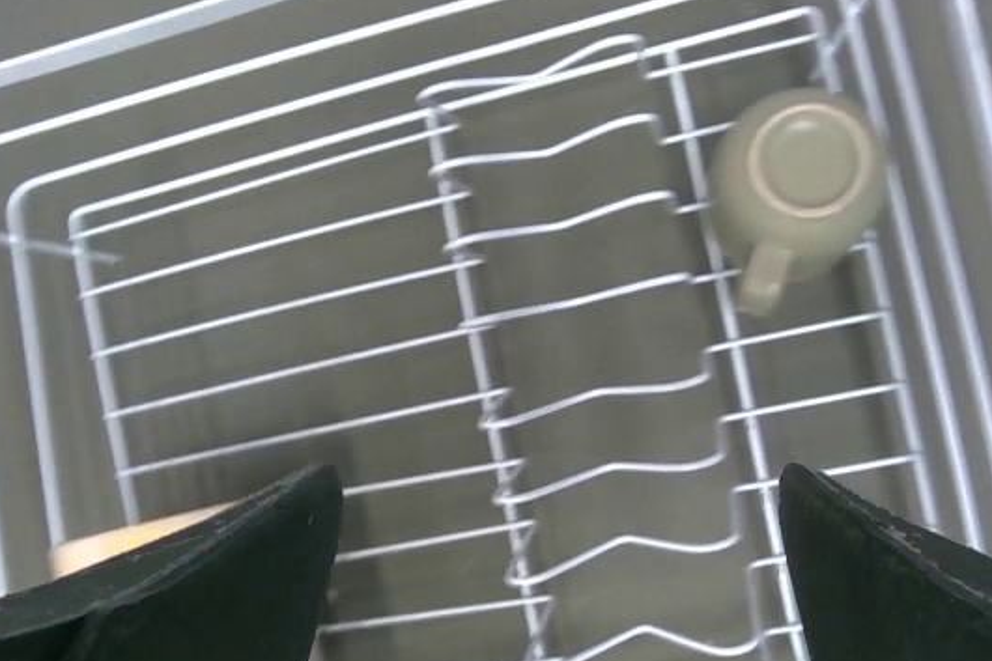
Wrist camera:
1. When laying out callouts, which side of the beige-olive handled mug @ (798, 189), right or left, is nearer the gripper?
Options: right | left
left
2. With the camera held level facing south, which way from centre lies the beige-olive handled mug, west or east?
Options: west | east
west
